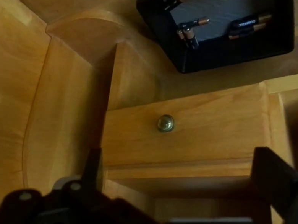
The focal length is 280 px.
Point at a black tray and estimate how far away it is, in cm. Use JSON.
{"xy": [235, 53], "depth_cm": 43.0}
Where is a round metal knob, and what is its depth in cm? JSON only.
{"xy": [165, 122], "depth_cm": 31.3}
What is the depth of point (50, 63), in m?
0.46
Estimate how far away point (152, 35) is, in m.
0.45
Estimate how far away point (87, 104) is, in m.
0.52
